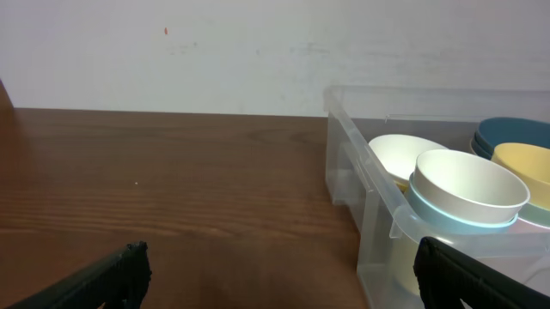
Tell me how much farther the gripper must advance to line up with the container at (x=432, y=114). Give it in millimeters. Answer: I'd say 315 mm.
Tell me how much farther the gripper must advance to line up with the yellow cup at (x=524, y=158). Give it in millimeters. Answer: I'd say 167 mm.
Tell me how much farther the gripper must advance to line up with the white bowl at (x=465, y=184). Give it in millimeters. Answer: I'd say 126 mm.
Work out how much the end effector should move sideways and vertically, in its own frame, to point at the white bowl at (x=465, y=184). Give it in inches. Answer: It's 6.2 in right and 2.0 in down.
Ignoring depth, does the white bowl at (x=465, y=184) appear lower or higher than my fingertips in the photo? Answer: The white bowl at (x=465, y=184) is higher in the photo.
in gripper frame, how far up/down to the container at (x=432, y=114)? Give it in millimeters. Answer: Move 51 mm down.
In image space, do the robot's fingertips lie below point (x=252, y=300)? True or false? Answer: False.
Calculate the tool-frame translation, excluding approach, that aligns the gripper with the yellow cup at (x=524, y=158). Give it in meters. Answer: It's 0.238 m right and 0.047 m down.
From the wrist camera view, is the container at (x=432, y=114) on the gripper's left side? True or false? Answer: False.
